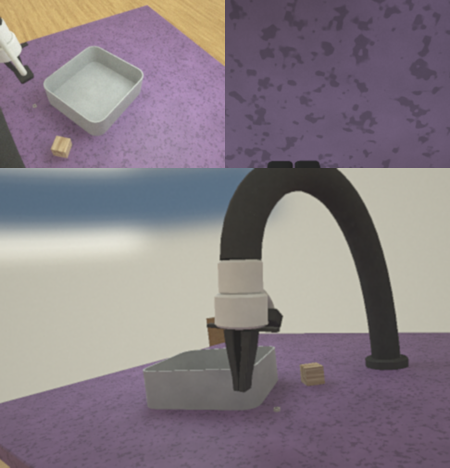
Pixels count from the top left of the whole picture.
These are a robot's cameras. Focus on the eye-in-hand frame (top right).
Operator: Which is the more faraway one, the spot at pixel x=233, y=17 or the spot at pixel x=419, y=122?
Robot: The spot at pixel x=419, y=122, it's more distant.
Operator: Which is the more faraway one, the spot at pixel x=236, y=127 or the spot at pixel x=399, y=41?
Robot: The spot at pixel x=236, y=127, it's more distant.
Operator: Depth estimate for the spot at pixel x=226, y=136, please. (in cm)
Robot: Maybe 18.0 centimetres.
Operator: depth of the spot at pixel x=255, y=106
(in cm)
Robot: It's roughly 17.0 centimetres from the lens.
